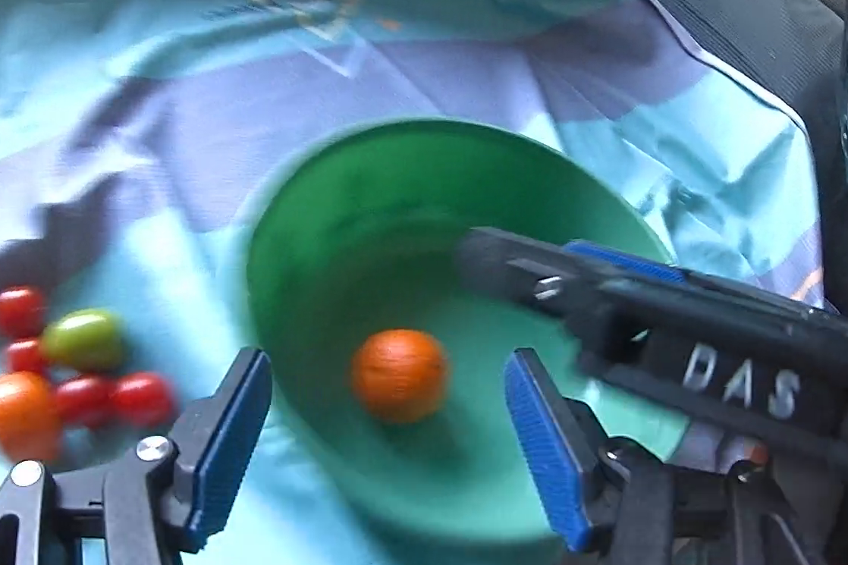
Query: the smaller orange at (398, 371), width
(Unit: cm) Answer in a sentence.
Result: Edge to edge, the smaller orange at (398, 371) spans 4.1cm.
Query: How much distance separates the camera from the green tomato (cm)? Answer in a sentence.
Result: In this image, the depth of the green tomato is roughly 17.7cm.
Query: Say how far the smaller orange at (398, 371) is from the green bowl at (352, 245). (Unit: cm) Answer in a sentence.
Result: The smaller orange at (398, 371) and the green bowl at (352, 245) are 9.2cm apart.
